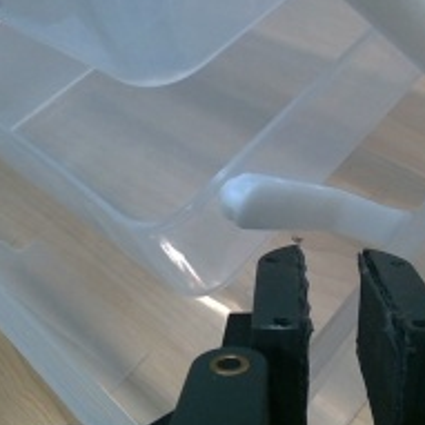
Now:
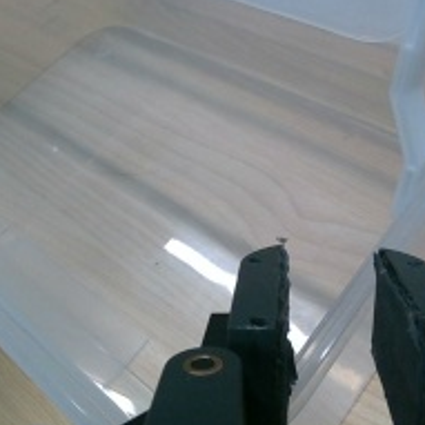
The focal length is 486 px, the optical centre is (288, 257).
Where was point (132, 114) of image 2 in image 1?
[141, 140]
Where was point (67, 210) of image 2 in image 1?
[73, 229]
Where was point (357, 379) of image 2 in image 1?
[350, 405]
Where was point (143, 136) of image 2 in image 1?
[151, 162]
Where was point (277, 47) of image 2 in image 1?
[283, 83]
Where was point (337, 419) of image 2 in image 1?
out of view
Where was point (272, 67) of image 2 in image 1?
[278, 102]
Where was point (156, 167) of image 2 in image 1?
[162, 192]
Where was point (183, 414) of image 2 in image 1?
on the gripper
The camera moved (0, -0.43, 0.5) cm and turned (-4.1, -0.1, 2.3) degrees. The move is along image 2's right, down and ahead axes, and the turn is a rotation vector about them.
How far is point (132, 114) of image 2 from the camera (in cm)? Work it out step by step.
In image 1: (141, 140)
Lens distortion: small
With the camera's turn undone = (141, 140) rotated by (4.1, 0.1, -2.3) degrees = (134, 109)
Disparity in y = 109 - 114 = -5 px, too small to triangulate
Estimated depth ≈ 30.3 cm
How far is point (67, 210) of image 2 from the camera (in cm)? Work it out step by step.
In image 1: (73, 229)
Lens distortion: small
With the camera's turn undone = (73, 229) rotated by (4.1, 0.1, -2.3) degrees = (71, 203)
Disparity in y = 203 - 210 = -7 px, too small to triangulate
Estimated depth ≈ 27.2 cm
